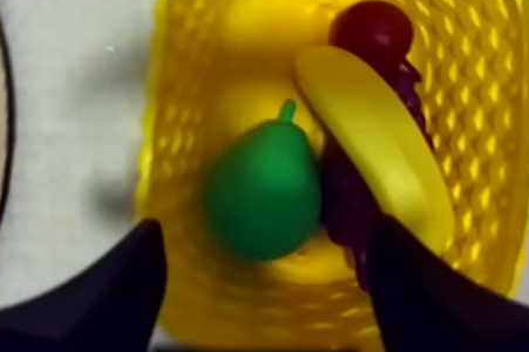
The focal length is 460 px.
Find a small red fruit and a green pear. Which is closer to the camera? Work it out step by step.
Small red fruit: at (371, 27), depth ≈ 24.0 cm
Green pear: at (260, 193), depth ≈ 20.9 cm
Depths: 20.9 < 24.0
Closer to the camera: green pear
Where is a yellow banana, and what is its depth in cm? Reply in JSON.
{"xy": [377, 151], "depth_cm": 20.3}
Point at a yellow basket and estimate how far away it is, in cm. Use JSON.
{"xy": [517, 87], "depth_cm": 20.9}
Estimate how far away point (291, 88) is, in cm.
27.3
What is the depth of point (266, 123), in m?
0.24
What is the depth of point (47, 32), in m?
0.25
